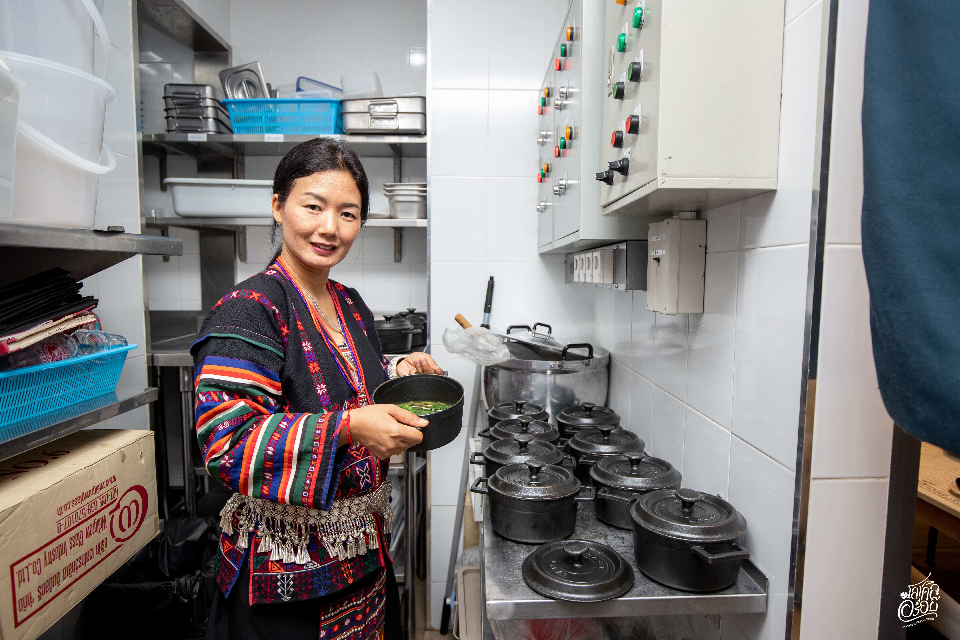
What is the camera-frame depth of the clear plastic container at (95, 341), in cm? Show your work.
Edges: (72, 354), (128, 343)
Actual size across the line of sight ≈ 13.3 cm
Apparent size = √((128 − 72)² + (354 − 343)²) = 57 px
Focal length ≈ 500 px
Distance = focal length × actual size ÷ apparent size = 500 × 13.3 ÷ 57 = 116.7 cm
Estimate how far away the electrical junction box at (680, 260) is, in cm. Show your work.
Edges: (676, 217), (673, 314)
Actual size across the line of sight ≈ 21.0 cm
Apparent size = √((676 − 673)² + (314 − 217)²) = 97 px
Distance = focal length × actual size ÷ apparent size = 500 × 21.0 ÷ 97 = 108.2 cm
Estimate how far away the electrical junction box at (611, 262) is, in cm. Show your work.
Edges: (565, 265), (646, 265)
Actual size across the line of sight ≈ 21.2 cm
Apparent size = 646 − 565 = 81 px
Distance = focal length × actual size ÷ apparent size = 500 × 21.2 ÷ 81 = 130.9 cm
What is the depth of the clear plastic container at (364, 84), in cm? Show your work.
Edges: (342, 88), (380, 83)
Actual size across the line of sight ≈ 18.4 cm
Apparent size = √((380 − 342)² + (88 − 83)²) = 38 px
Distance = focal length × actual size ÷ apparent size = 500 × 18.4 ÷ 38 = 242.1 cm
